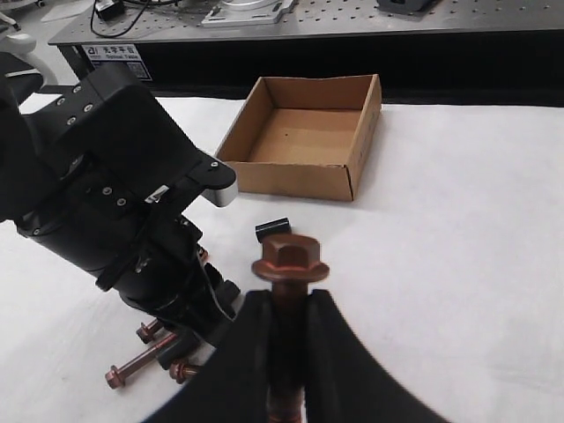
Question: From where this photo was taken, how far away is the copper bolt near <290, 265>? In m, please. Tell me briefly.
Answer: Depth: 0.11 m.

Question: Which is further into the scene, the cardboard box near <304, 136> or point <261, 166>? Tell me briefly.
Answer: Farther: the cardboard box near <304, 136>

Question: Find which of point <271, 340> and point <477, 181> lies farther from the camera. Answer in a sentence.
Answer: That's point <477, 181>.

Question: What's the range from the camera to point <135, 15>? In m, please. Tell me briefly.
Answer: Close to 0.72 m.

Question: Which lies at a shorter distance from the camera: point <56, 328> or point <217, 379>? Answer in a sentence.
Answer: Point <217, 379> is nearer the lens.

